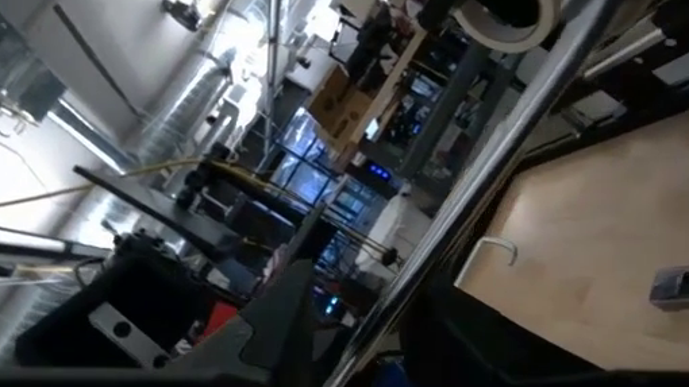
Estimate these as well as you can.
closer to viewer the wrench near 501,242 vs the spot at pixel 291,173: wrench near 501,242
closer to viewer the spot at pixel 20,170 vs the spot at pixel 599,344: spot at pixel 599,344
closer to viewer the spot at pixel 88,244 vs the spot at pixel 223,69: spot at pixel 88,244
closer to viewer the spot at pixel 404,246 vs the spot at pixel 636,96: spot at pixel 636,96
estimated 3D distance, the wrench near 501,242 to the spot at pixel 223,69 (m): 4.44
